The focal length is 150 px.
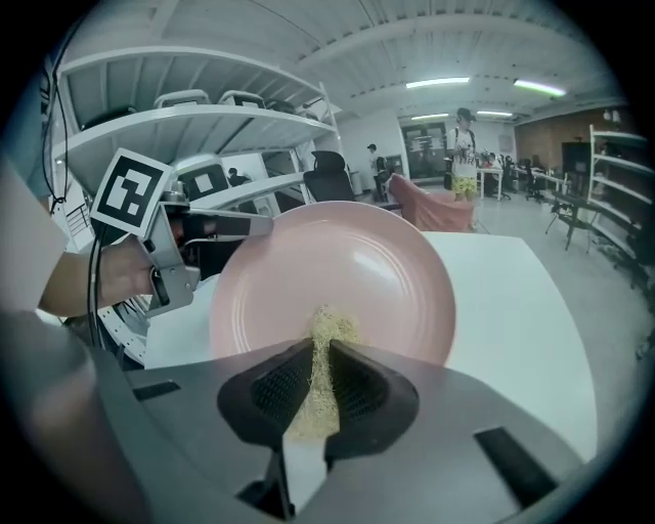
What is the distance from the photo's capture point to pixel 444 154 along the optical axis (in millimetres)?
3575

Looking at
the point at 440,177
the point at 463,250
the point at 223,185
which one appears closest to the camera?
the point at 463,250

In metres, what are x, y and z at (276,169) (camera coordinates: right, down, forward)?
(-1.319, -2.768, 3.936)

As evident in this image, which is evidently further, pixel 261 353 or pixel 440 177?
pixel 440 177

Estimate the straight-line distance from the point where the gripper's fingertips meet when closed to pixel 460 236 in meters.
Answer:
0.378

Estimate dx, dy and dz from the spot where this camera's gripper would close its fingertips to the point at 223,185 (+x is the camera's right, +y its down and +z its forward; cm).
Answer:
(-49.5, -45.8, 54.9)

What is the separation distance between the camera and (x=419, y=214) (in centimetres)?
113.8

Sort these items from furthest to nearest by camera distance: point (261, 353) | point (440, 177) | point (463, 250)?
point (440, 177) → point (463, 250) → point (261, 353)

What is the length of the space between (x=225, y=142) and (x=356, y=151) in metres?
4.474

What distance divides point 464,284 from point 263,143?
63.97 inches

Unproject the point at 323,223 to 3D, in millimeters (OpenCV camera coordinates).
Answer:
(2, -60, 217)

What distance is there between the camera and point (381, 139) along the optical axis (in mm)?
3603

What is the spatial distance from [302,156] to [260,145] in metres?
0.587

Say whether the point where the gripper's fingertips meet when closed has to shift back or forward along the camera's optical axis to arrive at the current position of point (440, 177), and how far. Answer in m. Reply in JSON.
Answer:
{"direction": "forward", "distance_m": 3.992}

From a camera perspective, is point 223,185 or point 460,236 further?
point 223,185

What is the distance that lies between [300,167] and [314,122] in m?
0.720

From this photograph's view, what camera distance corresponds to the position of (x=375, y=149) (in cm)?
381.4

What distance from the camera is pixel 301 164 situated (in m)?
1.648

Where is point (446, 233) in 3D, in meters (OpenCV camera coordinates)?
(0.290, -0.074, 0.302)

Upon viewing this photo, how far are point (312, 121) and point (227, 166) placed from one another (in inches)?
116.58

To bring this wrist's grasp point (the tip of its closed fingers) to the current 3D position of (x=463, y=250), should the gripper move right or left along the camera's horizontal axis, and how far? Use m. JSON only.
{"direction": "right", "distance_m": 0.285}

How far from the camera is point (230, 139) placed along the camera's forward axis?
2.595ft

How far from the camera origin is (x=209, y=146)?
2.482 ft

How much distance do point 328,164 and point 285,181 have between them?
0.340 meters

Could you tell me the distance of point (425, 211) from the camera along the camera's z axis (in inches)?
43.28

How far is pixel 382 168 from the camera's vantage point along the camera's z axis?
3897 mm
